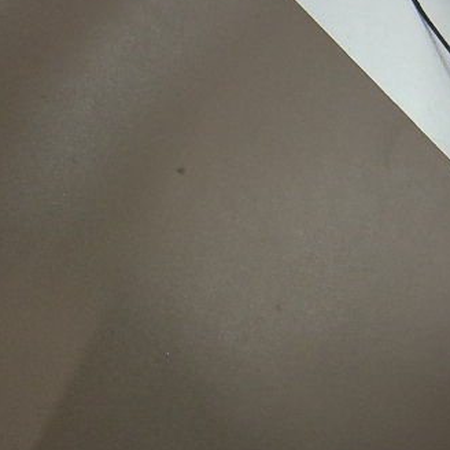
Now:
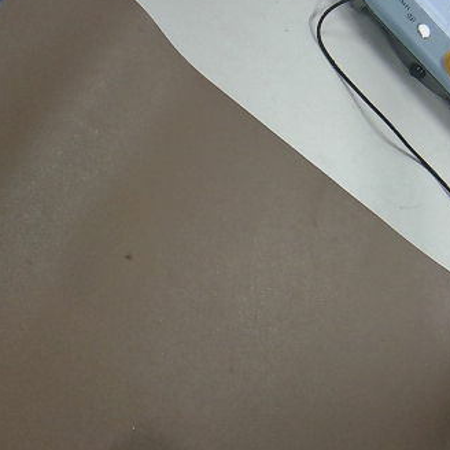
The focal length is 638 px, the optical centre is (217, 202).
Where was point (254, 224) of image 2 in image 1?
[320, 155]
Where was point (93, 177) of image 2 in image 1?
[151, 79]
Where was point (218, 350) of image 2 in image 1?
[267, 284]
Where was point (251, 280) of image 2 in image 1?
[311, 215]
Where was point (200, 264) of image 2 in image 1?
[258, 189]
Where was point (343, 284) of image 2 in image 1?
[410, 234]
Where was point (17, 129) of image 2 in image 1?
[73, 15]
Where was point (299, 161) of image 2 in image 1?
[377, 93]
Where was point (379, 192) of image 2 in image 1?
out of view
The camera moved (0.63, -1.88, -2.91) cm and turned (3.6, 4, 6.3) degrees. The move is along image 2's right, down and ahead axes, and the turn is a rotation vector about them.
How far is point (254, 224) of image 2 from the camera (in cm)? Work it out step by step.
Same point in image 1: (320, 155)
Lens distortion: small
Without the rotation = (320, 155) rotated by (-3.6, -4, -6.3) degrees = (271, 187)
Parallax in y = 187 - 224 = -37 px
Pixels from centre = 187 - 202 = -15 px
Depth = (focal length · move down - pixels from centre · move ahead) / parallax = (638 · (-1.88) - (-15) · (-2.91)) / (-37) = (-1199.44 - 43.65) / (-37) = -1243.09 / (-37) = 33.6 cm
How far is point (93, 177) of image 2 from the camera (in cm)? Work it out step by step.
Same point in image 1: (151, 79)
Lens distortion: small
Without the rotation = (151, 79) rotated by (-3.6, -4, -6.3) degrees = (96, 129)
Parallax in y = 129 - 177 = -48 px
Pixels from centre = 129 - 202 = -73 px
Depth = (focal length · move down - pixels from centre · move ahead) / parallax = (638 · (-1.88) - (-73) · (-2.91)) / (-48) = (-1199.44 - 212.43) / (-48) = -1411.87 / (-48) = 29.4 cm
